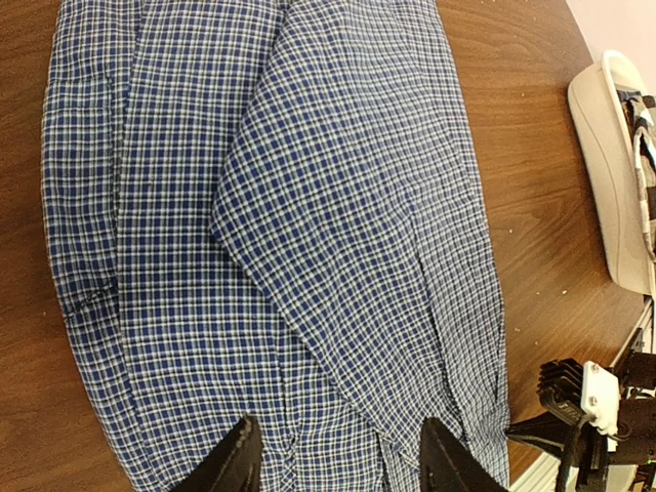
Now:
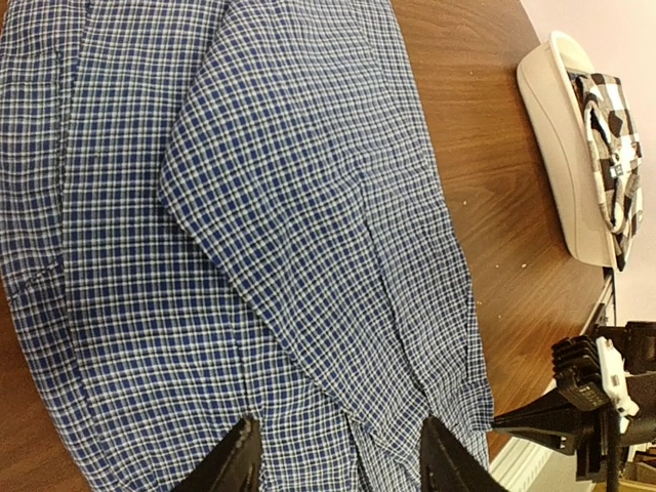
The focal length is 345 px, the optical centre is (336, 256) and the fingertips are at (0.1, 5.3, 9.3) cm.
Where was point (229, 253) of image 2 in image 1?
[278, 285]
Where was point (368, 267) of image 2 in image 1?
[416, 298]
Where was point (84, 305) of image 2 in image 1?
[137, 324]
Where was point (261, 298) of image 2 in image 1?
[307, 327]
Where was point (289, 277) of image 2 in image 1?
[336, 306]
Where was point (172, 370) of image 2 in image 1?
[217, 386]
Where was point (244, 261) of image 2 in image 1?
[293, 292]
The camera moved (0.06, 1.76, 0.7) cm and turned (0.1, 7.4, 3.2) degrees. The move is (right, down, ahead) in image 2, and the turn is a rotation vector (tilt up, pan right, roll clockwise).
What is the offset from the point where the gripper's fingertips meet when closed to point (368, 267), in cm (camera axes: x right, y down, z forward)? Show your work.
In image 1: (416, 298)
Lens distortion: small
With the camera's turn undone = (416, 298) rotated by (-0.1, -7.4, -3.2) degrees = (372, 294)
Disparity in y = 294 − 267 = 27 px
Pixels from centre = 294 − 256 = 38 px
Depth = (focal length × move down − pixels from centre × move ahead) ÷ disparity = (345 × 1.76 − 38 × 0.7) ÷ 27 = (607.2 − 26.6) ÷ 27 = 580.6 ÷ 27 = 21.5 cm
Right of the camera = (x − centre x) × depth ÷ focal length = (368 − 336) × 21.5 ÷ 345 = 2.0 cm
Down from the camera = (y − centre y) × depth ÷ focal length = (267 − 256) × 21.5 ÷ 345 = 0.7 cm
From the fingertips = (right, down, depth) − fingertips = (2.0, 0.7, 21.5) − (0.1, 5.3, 9.3) = (1.9, -4.6, 12.2) cm
Between the fingers? no
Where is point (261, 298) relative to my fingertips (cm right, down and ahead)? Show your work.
In image 1: (307, 327)
Lens distortion: small
With the camera's turn undone = (307, 327) rotated by (-0.1, -7.4, -3.2) degrees = (266, 332)
Disparity in y = 332 − 298 = 34 px
Pixels from centre = 332 − 256 = 76 px
Depth = (focal length × move down − pixels from centre × move ahead) ÷ disparity = (345 × 1.76 − 76 × 0.7) ÷ 34 = (607.2 − 53.2) ÷ 34 = 554 ÷ 34 = 16.3 cm
Right of the camera = (x − centre x) × depth ÷ focal length = (261 − 336) × 16.3 ÷ 345 = -3.5 cm
Down from the camera = (y − centre y) × depth ÷ focal length = (298 − 256) × 16.3 ÷ 345 = 2.0 cm
From the fingertips = (right, down, depth) − fingertips = (-3.5, 2.0, 16.3) − (0.1, 5.3, 9.3) = (-3.6, -3.3, 7.0) cm
Between the fingers? no
